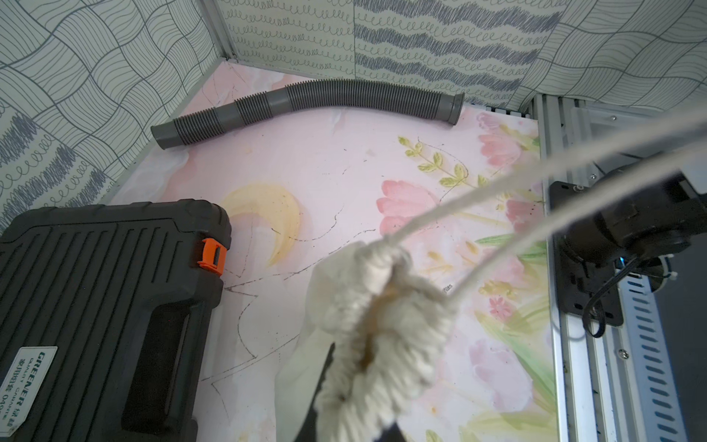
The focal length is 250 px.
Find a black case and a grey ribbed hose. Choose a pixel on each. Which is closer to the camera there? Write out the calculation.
Black case: pixel (109, 292), depth ≈ 28.2 cm
Grey ribbed hose: pixel (428, 105), depth ≈ 46.0 cm
Depths: 28.2 < 46.0
Closer: black case
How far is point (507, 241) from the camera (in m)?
0.376
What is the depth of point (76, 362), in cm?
25.1
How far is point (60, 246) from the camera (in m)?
0.310
